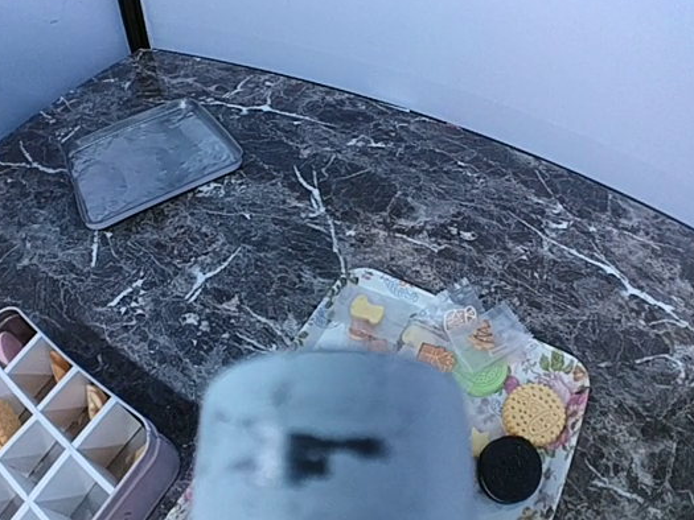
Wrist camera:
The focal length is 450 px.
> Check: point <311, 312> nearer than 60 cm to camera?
yes
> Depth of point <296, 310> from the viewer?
About 35.6 cm.
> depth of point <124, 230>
Roughly 40.8 cm from the viewpoint.
